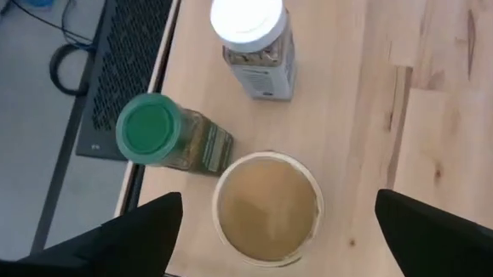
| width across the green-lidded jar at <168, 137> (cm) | 3.8 |
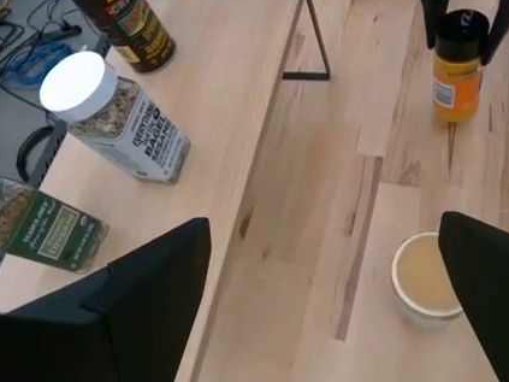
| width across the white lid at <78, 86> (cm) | 4.2 |
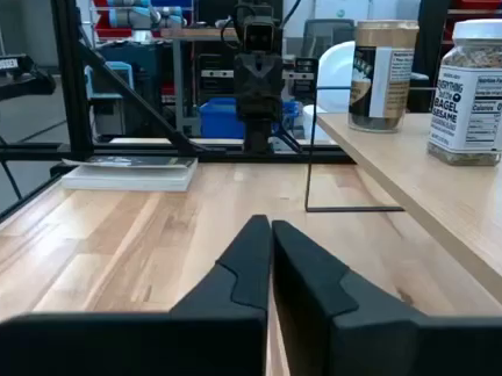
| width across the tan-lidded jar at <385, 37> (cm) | 5.5 |
